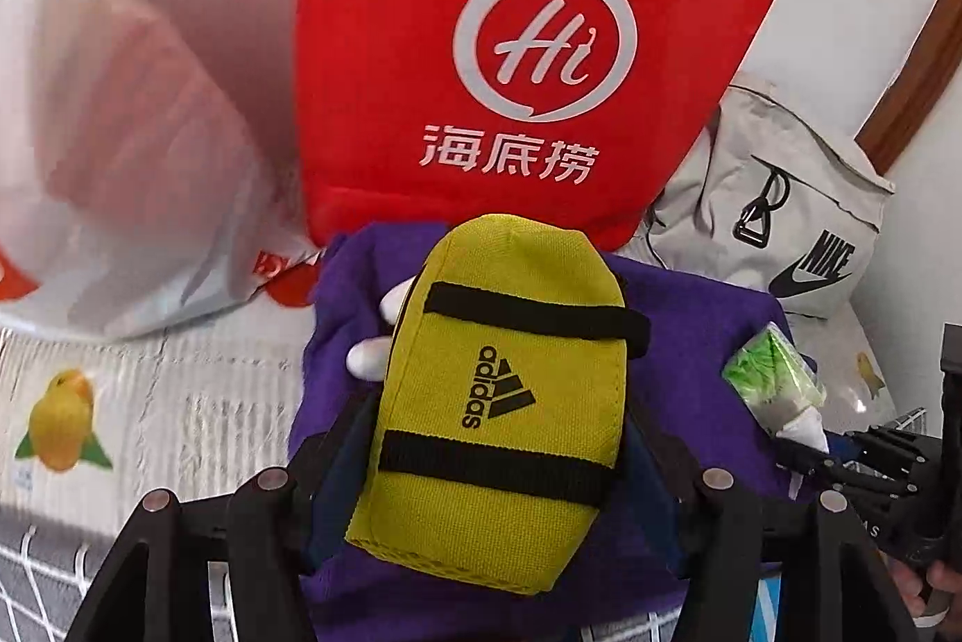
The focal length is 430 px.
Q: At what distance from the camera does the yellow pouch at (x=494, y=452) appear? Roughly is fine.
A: About 10 centimetres from the camera.
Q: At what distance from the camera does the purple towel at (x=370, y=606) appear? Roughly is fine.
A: About 12 centimetres from the camera.
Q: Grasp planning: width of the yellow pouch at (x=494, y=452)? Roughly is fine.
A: Around 6 centimetres across.
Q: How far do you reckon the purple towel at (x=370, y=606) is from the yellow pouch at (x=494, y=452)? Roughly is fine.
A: Estimated: 10 centimetres.
